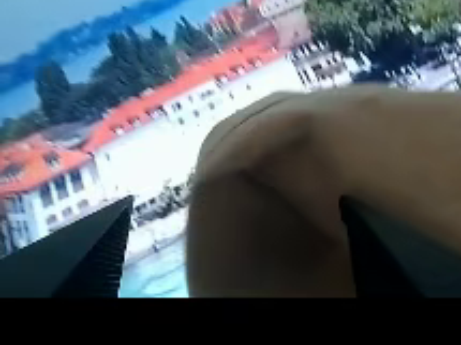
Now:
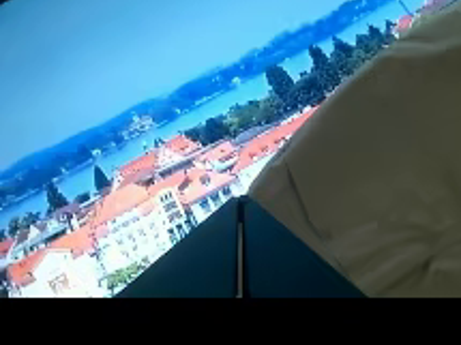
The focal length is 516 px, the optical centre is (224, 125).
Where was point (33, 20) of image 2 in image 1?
out of view
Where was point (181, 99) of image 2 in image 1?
[6, 74]
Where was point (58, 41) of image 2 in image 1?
out of view
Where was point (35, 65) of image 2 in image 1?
out of view
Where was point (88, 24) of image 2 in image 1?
out of view
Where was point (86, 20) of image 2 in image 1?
out of view
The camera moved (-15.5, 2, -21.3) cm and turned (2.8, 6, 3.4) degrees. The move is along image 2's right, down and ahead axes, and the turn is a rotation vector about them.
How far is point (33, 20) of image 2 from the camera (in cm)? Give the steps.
Same point in image 1: out of view, so can't triangulate
Depth by eye ≈ 69.0 cm
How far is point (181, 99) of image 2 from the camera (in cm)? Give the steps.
Same point in image 1: (6, 74)
Lens distortion: small
Without the rotation = (6, 74) rotated by (-2.8, -6, -3.4) degrees = (-62, 113)
Shift in x = -62 - 181 = -243 px
Pixels from centre = -62 - 224 = -286 px
Depth = (focal length * move right - pixels from centre * move ahead) / shift = (516 * (-15.5) - (-286) * (-21.3)) / (-243) = (-7998 - 6091.8) / (-243) = -14089.8 / (-243) = 58.0 cm
